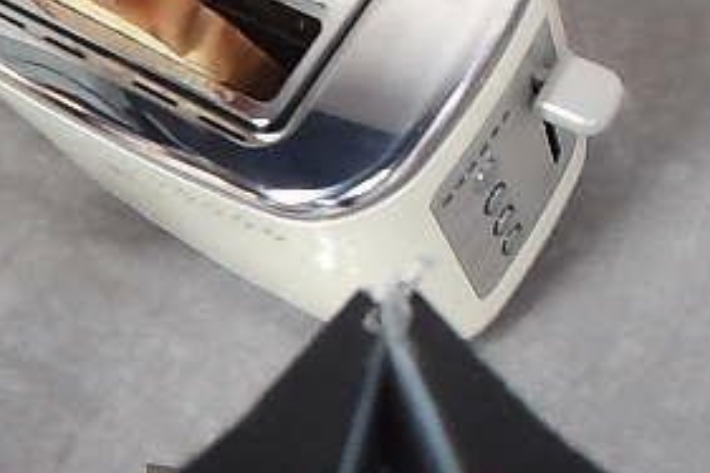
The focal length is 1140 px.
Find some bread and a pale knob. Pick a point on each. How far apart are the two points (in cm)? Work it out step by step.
Bread: at (135, 3), depth ≈ 35.4 cm
Pale knob: at (577, 94), depth ≈ 40.7 cm
Difference in the image plane ≈ 14.8 cm
Depth difference = 40.7 - 35.4 = 5.3 cm
Total distance = √(difference in the image plane² + depth difference²) = √(14.8² + 5.3²) = 15.7 cm
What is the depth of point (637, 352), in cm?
49.4
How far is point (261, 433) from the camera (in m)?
0.093
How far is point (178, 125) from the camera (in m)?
0.385
